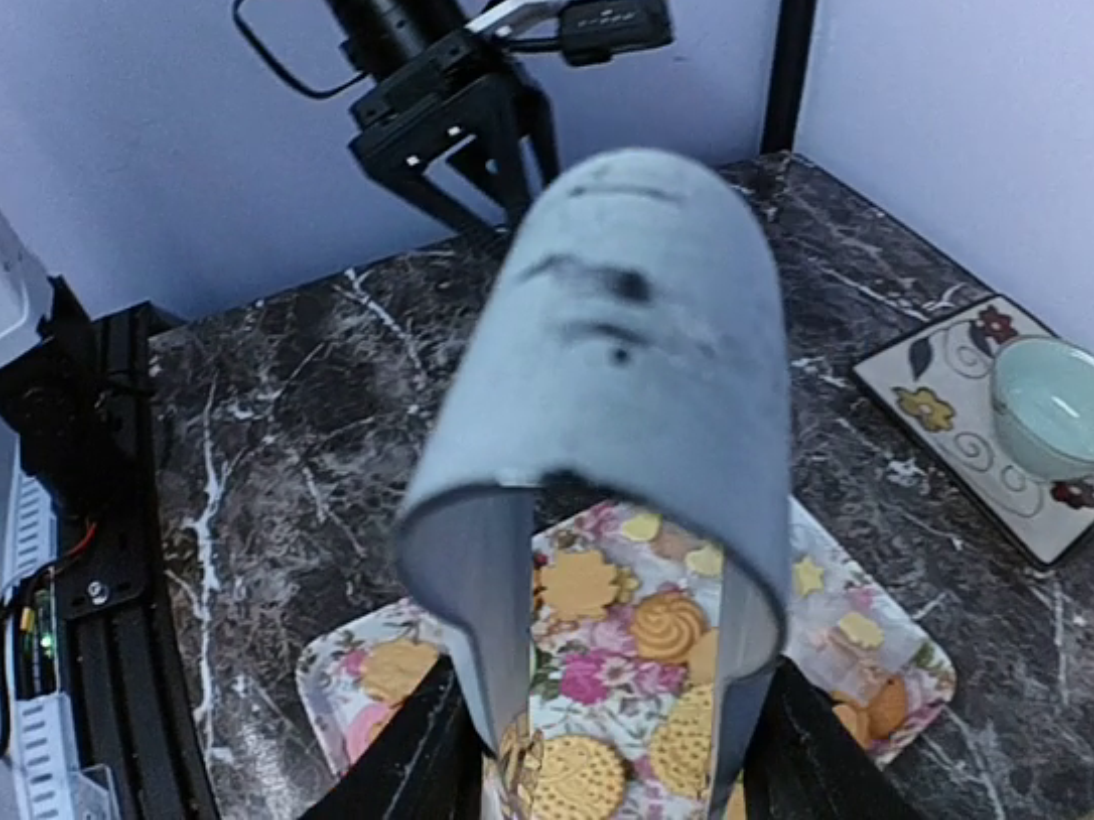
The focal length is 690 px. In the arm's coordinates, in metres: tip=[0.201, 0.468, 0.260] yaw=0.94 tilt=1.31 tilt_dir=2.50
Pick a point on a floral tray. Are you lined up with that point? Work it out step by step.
Floral tray: pixel (593, 688)
Where the gripper would land if it went straight down: (614, 688)
Error right in the picture ≈ 0.003 m
Error up in the picture ≈ 0.090 m
Picture right, in the arm's axes = (cos(yaw), sin(yaw)) = (cos(0.94), sin(0.94)) = (0.590, 0.808)
Picture up, in the arm's axes = (-sin(yaw), cos(yaw)) = (-0.808, 0.590)
Move = error right × picture right + error up × picture up = 0.003 × (0.590, 0.808) + 0.090 × (-0.808, 0.590) = (-0.071, 0.056) m
Target = tip + move = (0.201, 0.468) + (-0.071, 0.056) = (0.130, 0.524) m
Distance to move = √((-0.071)² + 0.056²) = 0.090 m
Lined up (within 0.02 m)? 0.090 ≥ 0.02, so no
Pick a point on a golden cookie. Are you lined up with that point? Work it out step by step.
Golden cookie: pixel (667, 623)
Where the gripper would land if it went straight down: (614, 688)
Error right in the picture ≈ 0.040 m
Error up in the picture ≈ 0.121 m
Picture right, in the arm's axes = (cos(yaw), sin(yaw)) = (cos(0.94), sin(0.94)) = (0.590, 0.808)
Picture up, in the arm's axes = (-sin(yaw), cos(yaw)) = (-0.808, 0.590)
Move = error right × picture right + error up × picture up = 0.040 × (0.590, 0.808) + 0.121 × (-0.808, 0.590) = (-0.074, 0.104) m
Target = tip + move = (0.201, 0.468) + (-0.074, 0.104) = (0.127, 0.572) m
Distance to move = √((-0.074)² + 0.104²) = 0.128 m
Lined up (within 0.02 m)? 0.128 ≥ 0.02, so no
